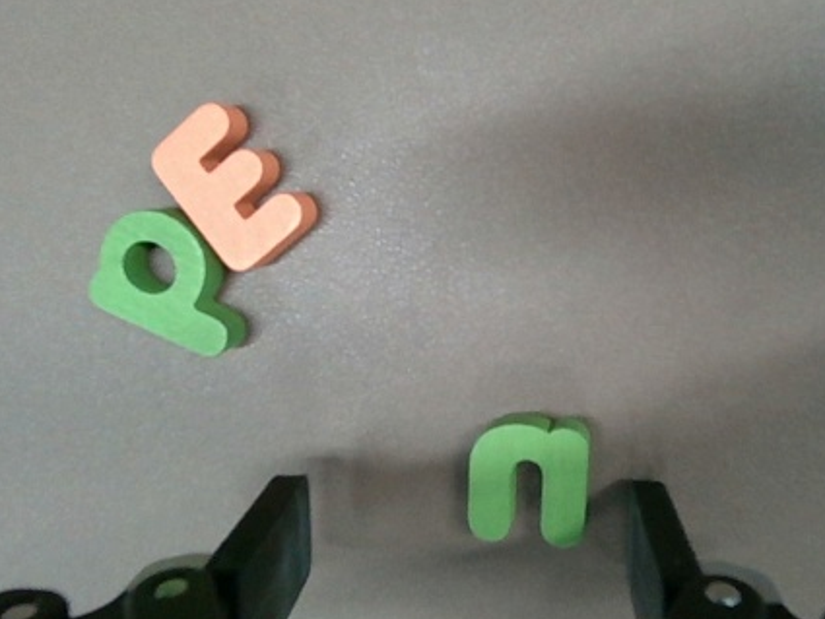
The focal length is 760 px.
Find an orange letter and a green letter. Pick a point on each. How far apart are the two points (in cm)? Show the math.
Orange letter: pixel (218, 183), depth ≈ 15.1 cm
Green letter: pixel (179, 309), depth ≈ 15.5 cm
Offset in the image plane ≈ 2.7 cm
Depth offset = 15.5 - 15.1 = 0.4 cm
Total distance = sqrt(offset in the image plane^2 + depth offset^2) = sqrt(2.7^2 + 0.4^2) = 2.7 cm
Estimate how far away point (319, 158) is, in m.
0.156
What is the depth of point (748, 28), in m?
0.143
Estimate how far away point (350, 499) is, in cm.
16.1
